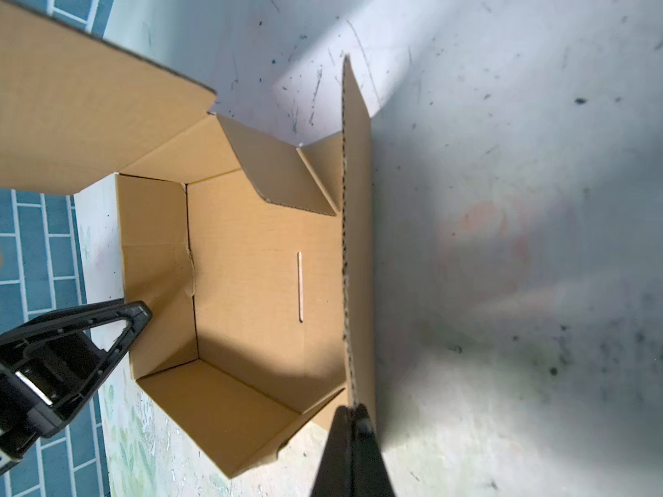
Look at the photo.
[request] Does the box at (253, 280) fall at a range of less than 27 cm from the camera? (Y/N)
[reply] Y
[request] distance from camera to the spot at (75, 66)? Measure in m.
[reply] Relative to the camera, the spot at (75, 66) sits at a depth of 0.088 m.
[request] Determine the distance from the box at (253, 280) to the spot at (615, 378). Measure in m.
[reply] The vector from the box at (253, 280) to the spot at (615, 378) has a length of 0.180 m.
